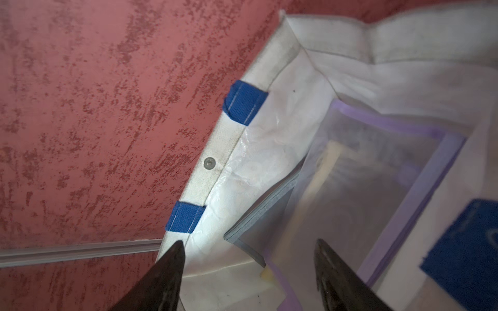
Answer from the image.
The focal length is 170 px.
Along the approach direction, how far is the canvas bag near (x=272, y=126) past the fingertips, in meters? I'd say 0.128 meters.
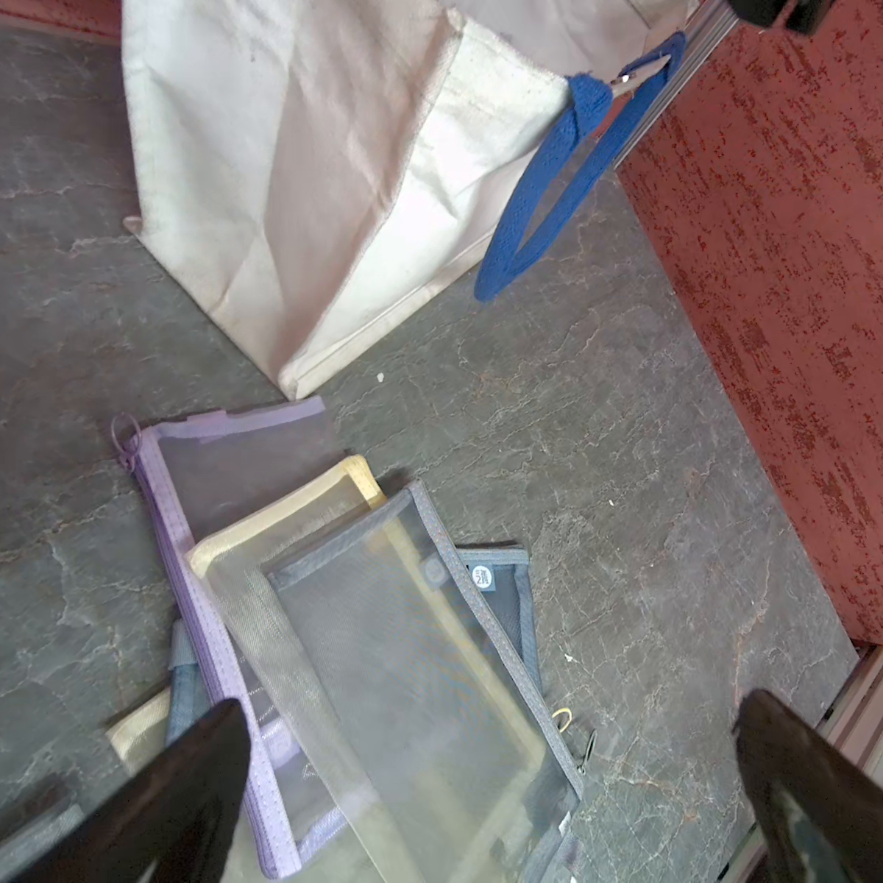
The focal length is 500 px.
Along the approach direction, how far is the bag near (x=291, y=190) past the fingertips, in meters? I'd say 0.223 meters.
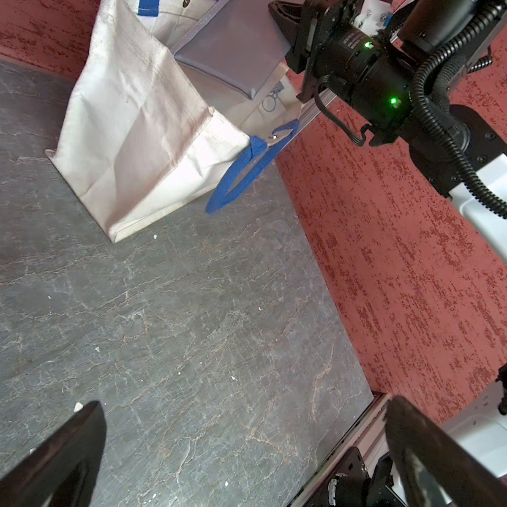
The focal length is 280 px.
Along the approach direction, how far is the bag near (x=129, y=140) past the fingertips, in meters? I'd say 0.305 meters.
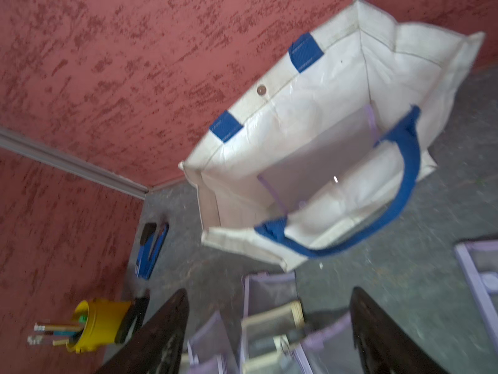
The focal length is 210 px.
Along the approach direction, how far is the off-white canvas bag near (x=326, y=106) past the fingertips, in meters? I'd say 0.292 meters.
